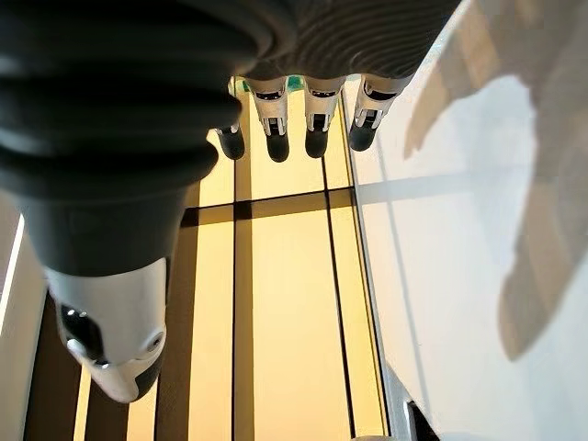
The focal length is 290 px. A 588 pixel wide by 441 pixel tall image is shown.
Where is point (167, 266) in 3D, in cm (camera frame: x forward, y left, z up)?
(7.7, 3.0, -0.9)

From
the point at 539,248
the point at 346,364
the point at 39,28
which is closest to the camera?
the point at 39,28

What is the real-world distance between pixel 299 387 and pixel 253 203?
0.434m

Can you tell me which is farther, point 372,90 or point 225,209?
point 225,209

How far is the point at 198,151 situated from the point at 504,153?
0.145 m

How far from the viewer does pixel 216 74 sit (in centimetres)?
5.8

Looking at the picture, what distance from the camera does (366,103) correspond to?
134 mm

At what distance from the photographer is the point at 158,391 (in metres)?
0.665

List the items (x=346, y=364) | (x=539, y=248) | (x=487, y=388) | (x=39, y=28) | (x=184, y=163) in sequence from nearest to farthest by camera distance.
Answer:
1. (x=39, y=28)
2. (x=184, y=163)
3. (x=539, y=248)
4. (x=487, y=388)
5. (x=346, y=364)

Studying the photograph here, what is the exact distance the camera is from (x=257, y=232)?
713mm

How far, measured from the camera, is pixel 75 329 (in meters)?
0.073

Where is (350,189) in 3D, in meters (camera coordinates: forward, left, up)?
(0.693, -0.168, 0.107)

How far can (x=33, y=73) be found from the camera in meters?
0.045

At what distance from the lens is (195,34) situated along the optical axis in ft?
0.163

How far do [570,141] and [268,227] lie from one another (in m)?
0.624

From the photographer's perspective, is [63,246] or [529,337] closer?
[63,246]

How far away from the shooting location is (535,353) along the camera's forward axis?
0.127 metres

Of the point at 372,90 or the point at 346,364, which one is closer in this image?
the point at 372,90

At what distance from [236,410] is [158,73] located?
27.36 inches

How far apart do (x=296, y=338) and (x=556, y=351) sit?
551mm

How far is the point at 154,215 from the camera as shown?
0.065 meters

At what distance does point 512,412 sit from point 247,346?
558mm

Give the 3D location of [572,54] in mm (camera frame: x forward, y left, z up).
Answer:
(94, -98, 60)
